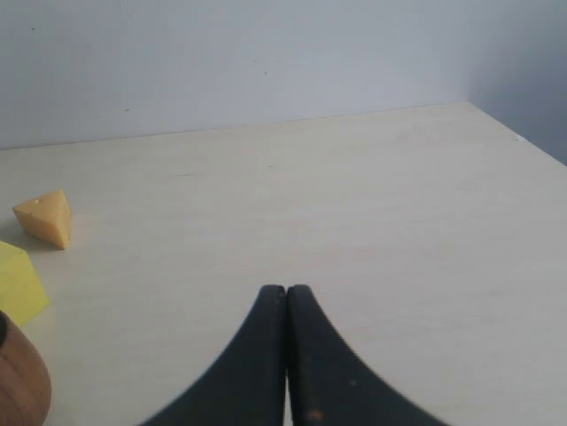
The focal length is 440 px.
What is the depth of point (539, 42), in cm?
67.6
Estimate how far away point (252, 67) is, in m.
0.637
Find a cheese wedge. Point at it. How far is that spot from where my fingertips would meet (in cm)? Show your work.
Where the fingertips would meet: pixel (288, 318), depth ≈ 12.0 cm
Cheese wedge: pixel (44, 217), depth ≈ 41.6 cm
Ahead = object depth - fingertip depth = 41.6 - 12.0 = 29.6 cm
Right of the fingertips ≈ -22.6 cm
Down from the fingertips ≈ -1.3 cm
Total distance = sqrt(ahead^2 + right^2 + down^2) = sqrt(29.6^2 + (-22.6)^2 + (-1.3)^2) = 37.3 cm
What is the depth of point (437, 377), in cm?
29.0
